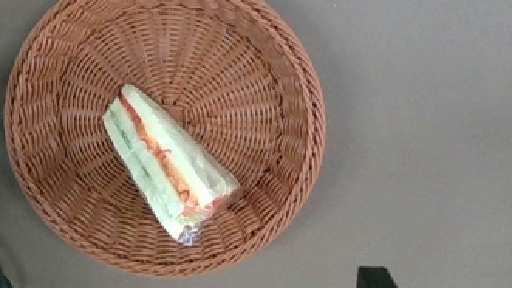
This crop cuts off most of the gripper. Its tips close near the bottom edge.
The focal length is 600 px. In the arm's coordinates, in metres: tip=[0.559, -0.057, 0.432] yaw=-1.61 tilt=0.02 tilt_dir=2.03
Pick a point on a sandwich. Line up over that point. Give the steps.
Sandwich: pixel (169, 163)
Spot straight below the gripper: (223, 61)
Gap right in the picture ~ -0.045 m
Gap up in the picture ~ -0.076 m
Picture right, in the arm's axes = (cos(yaw), sin(yaw)) = (cos(-1.61), sin(-1.61)) = (-0.039, -0.999)
Picture up, in the arm's axes = (-sin(yaw), cos(yaw)) = (0.999, -0.039)
Move = gap right * picture right + gap up * picture up = -0.045 * (-0.039, -0.999) + (-0.076) * (0.999, -0.039) = (-0.074, 0.048) m
Target = tip + move = (0.559, -0.057) + (-0.074, 0.048) = (0.485, -0.009) m
Distance to move = sqrt((-0.074)**2 + 0.048**2) = 0.088 m
Lined up before the move (within 0.02 m)? 0.088 >= 0.02, so no
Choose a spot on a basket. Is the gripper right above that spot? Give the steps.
Basket: pixel (256, 36)
Spot straight below the gripper: (223, 61)
Gap right in the picture ~ 0.030 m
Gap up in the picture ~ 0.025 m
Picture right, in the arm's axes = (cos(yaw), sin(yaw)) = (cos(-1.61), sin(-1.61)) = (-0.039, -0.999)
Picture up, in the arm's axes = (-sin(yaw), cos(yaw)) = (0.999, -0.039)
Move = gap right * picture right + gap up * picture up = 0.030 * (-0.039, -0.999) + 0.025 * (0.999, -0.039) = (0.024, -0.031) m
Target = tip + move = (0.559, -0.057) + (0.024, -0.031) = (0.583, -0.088) m
Distance to move = sqrt(0.024**2 + (-0.031)**2) = 0.039 m
Lined up (within 0.02 m)? 0.039 >= 0.02, so no
